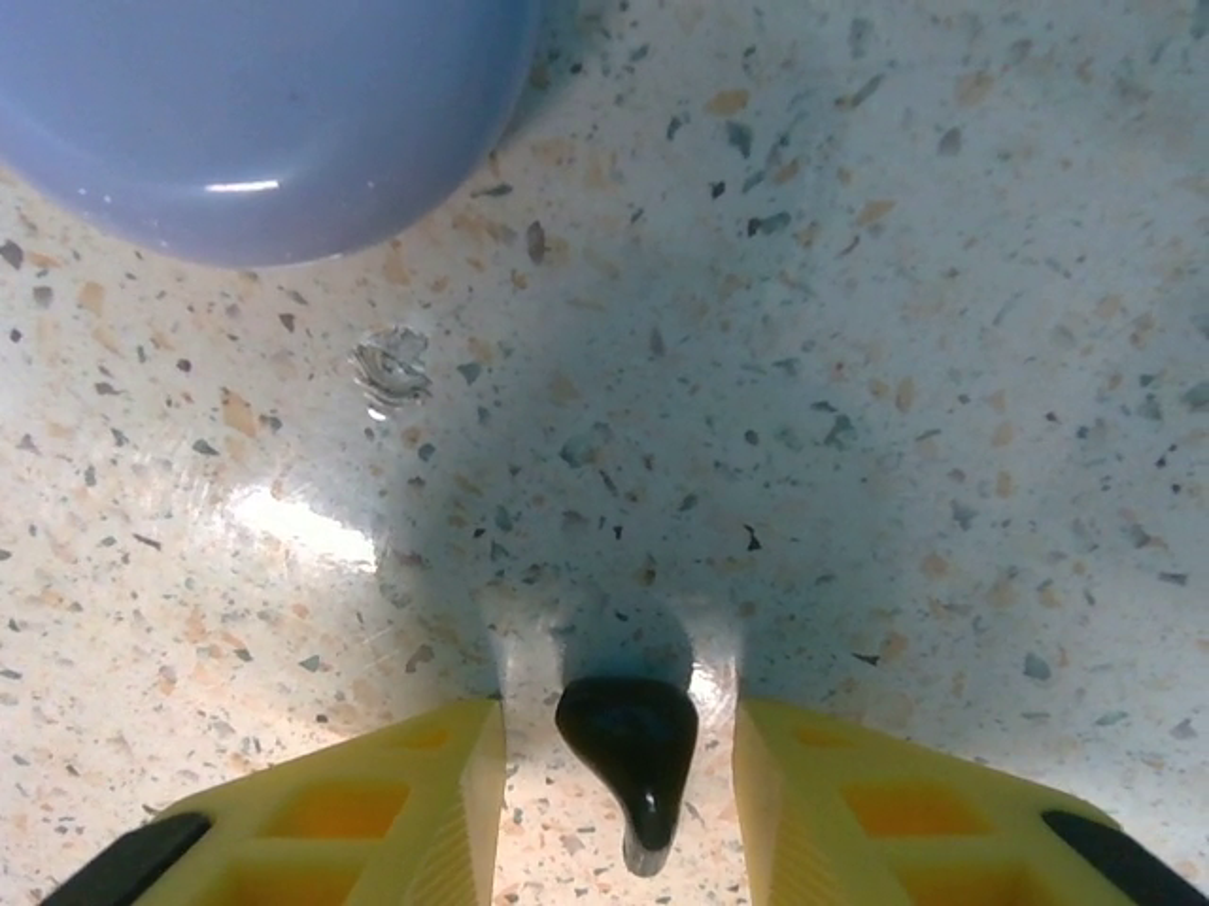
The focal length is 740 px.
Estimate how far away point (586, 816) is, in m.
0.099
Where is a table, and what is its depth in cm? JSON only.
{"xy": [907, 380], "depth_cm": 7.5}
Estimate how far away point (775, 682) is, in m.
0.089
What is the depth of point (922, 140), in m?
0.067
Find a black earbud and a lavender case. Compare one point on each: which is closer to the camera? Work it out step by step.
Black earbud: at (631, 740), depth: about 8.2 cm
Lavender case: at (246, 104), depth: about 5.1 cm
Depths: 5.1 < 8.2
Closer: lavender case
